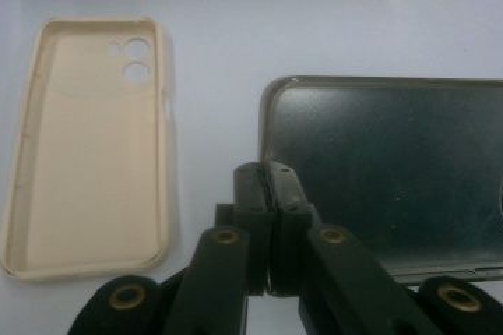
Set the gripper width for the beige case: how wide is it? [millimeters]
84 mm
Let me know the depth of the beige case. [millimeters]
167 mm
